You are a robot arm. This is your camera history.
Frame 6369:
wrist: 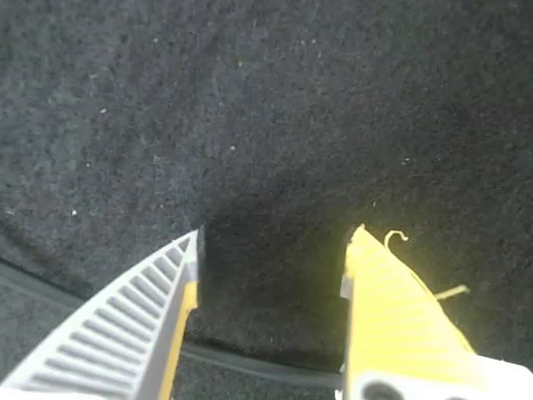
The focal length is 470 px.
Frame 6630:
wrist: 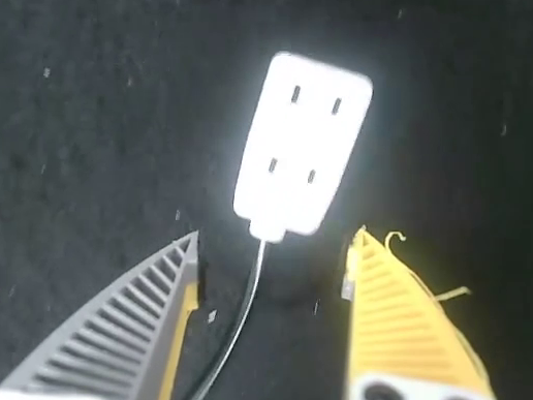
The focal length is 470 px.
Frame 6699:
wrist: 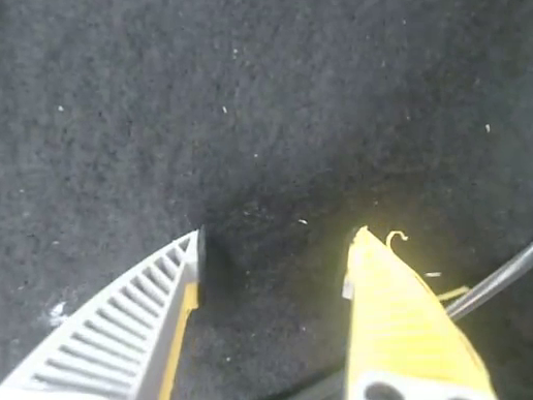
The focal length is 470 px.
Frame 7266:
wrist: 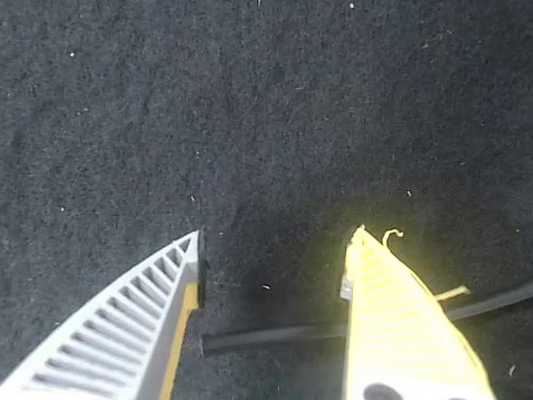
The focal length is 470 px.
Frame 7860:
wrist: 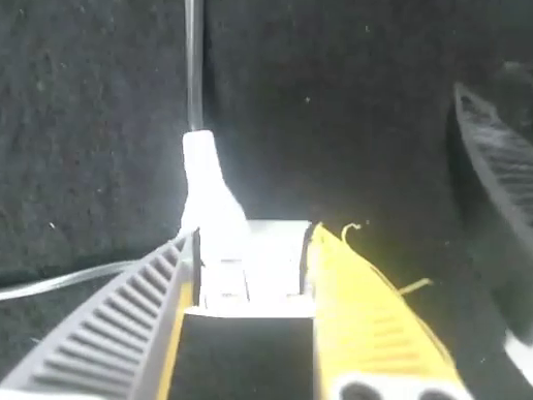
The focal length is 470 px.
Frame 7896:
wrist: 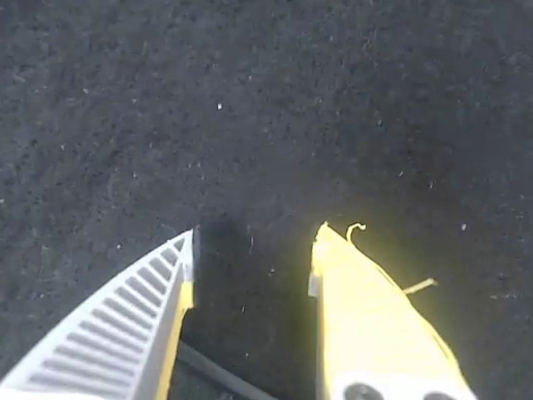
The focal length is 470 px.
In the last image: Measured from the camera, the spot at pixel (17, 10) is 12.2 centimetres away.
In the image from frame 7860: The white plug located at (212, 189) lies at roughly 14.2 centimetres from the camera.
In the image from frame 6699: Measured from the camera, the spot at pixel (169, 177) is 12.0 centimetres away.
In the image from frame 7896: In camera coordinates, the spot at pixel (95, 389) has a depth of 7.4 centimetres.
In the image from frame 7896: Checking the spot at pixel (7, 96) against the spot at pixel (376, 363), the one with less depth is the spot at pixel (376, 363).
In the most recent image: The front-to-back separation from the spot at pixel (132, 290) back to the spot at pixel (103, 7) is 3.0 centimetres.
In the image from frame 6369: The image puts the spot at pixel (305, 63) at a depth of 11.3 centimetres.
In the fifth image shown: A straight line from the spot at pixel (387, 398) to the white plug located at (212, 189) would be 8.4 centimetres long.
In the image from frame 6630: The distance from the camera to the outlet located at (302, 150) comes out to 15.0 centimetres.
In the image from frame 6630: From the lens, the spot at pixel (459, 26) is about 15.2 centimetres away.
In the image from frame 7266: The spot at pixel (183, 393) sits 14.4 centimetres from the camera.
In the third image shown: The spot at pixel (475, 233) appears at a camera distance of 12.8 centimetres.
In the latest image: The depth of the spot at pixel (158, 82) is 13.2 centimetres.
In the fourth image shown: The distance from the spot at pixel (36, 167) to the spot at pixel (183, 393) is 8.3 centimetres.
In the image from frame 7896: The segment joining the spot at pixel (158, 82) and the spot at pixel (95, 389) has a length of 8.6 centimetres.
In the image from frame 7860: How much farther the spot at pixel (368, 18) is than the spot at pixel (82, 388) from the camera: 8.9 centimetres.
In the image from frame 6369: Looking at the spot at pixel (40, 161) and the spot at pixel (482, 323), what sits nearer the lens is the spot at pixel (40, 161).
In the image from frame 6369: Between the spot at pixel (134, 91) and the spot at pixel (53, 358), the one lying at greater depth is the spot at pixel (134, 91).
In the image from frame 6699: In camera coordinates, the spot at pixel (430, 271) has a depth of 13.0 centimetres.
